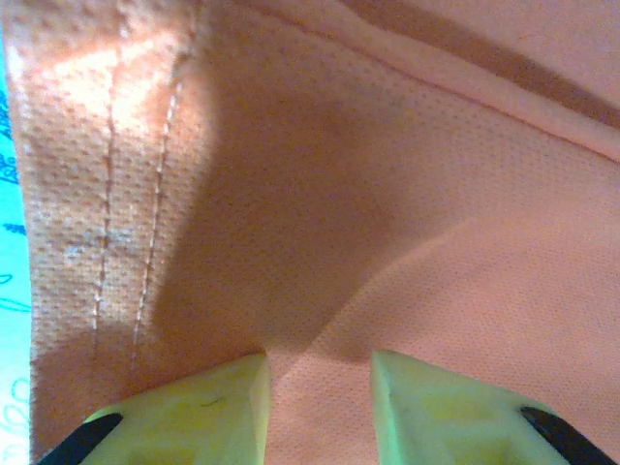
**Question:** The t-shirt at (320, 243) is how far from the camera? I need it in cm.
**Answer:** About 8.8 cm from the camera.

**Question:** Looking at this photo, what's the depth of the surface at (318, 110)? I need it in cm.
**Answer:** I'd say 7.8 cm.

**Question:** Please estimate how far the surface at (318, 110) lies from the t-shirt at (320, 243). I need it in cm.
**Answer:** 3.0 cm or so.

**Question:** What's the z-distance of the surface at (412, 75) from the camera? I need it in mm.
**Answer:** Approximately 81 mm.

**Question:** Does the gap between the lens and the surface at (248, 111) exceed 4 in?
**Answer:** No

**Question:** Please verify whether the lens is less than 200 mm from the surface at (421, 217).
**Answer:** Yes

